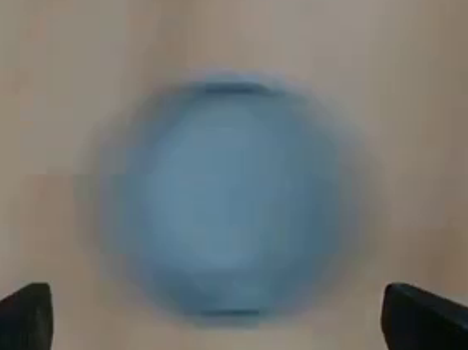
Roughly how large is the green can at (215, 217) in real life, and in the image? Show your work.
Physical size ~ 9.8 cm
Edges: (152, 296), (308, 105)
Apparent size = sqrt((308 - 152)**2 + (296 - 105)**2) = 247 px
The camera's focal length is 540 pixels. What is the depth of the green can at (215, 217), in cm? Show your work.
Depth = focal length * physical size / apparent size = 540 * 9.8 / 247 = 21.4 cm
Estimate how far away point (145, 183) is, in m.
0.224
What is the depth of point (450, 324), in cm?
8.6
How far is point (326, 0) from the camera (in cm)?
20.8
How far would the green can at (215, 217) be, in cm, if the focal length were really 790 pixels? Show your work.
Depth = focal length * physical size / apparent size = 790 * 9.8 / 247 = 31.3 cm
